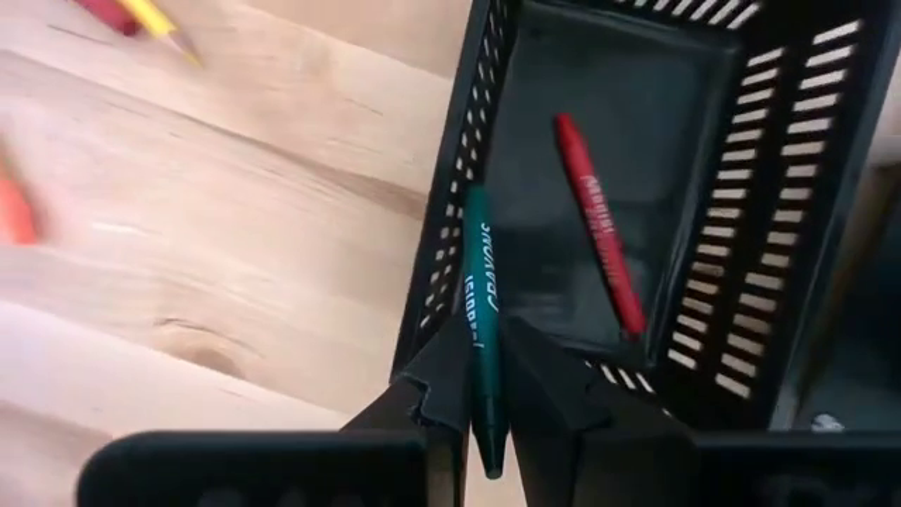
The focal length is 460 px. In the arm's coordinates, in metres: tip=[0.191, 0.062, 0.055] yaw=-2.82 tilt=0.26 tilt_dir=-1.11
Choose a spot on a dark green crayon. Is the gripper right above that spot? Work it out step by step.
Dark green crayon: at (479, 324)
Going straight down, the gripper lands at: (481, 286)
Error right in the image ~ -0.004 m
Error up in the image ~ 0.003 m
Image right, in the arm's axes = (cos(yaw), sin(yaw)) = (cos(-2.82), sin(-2.82)) = (-0.949, -0.316)
Image up, in the arm's axes = (-sin(yaw), cos(yaw)) = (0.316, -0.949)
Move = error right * image right + error up * image up = -0.004 * (-0.949, -0.316) + 0.003 * (0.316, -0.949) = (0.005, -0.002) m
Target = tip + move = (0.191, 0.062) + (0.005, -0.002) = (0.196, 0.060) m
Distance to move = sqrt(0.005**2 + (-0.002)**2) = 0.005 m
Lined up (within 0.02 m)? 0.005 < 0.02, so yes
